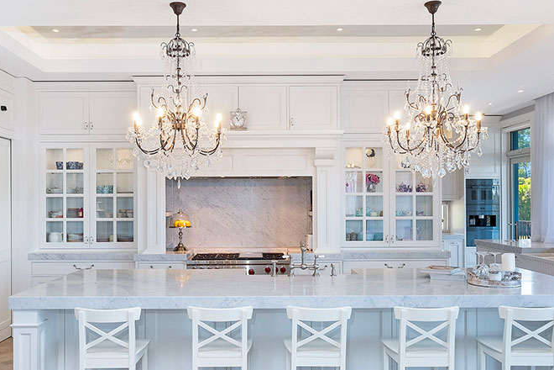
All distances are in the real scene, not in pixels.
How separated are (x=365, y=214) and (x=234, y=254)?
1.62 metres

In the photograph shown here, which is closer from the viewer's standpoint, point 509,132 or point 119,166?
point 119,166

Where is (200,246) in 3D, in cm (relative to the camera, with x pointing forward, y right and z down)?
(642, -94, 75)

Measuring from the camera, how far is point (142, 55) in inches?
228

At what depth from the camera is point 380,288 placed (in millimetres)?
3295

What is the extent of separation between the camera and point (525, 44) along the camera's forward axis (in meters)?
4.98

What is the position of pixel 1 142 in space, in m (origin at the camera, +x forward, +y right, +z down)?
(5.45, -2.88, -0.44)

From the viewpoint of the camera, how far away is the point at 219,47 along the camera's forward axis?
19.2 feet

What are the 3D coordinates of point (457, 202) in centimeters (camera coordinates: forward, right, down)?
(824, 275, 27)

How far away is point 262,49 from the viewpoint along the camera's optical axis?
233 inches

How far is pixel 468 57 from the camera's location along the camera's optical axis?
5.84m

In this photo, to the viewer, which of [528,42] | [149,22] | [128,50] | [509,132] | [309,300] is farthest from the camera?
[509,132]

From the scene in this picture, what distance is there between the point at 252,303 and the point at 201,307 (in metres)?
0.30

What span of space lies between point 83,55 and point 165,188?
1697mm

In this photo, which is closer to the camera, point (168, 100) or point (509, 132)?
point (168, 100)

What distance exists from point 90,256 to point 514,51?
16.0ft

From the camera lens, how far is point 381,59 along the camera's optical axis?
18.8 ft

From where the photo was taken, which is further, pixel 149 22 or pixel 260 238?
pixel 260 238

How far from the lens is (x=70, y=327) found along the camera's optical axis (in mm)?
3382

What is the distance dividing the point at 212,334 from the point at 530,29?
4037mm

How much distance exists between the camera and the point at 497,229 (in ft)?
27.4

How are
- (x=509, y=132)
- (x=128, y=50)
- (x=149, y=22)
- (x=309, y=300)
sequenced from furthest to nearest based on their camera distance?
(x=509, y=132) > (x=128, y=50) > (x=149, y=22) > (x=309, y=300)

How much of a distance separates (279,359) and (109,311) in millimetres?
1187
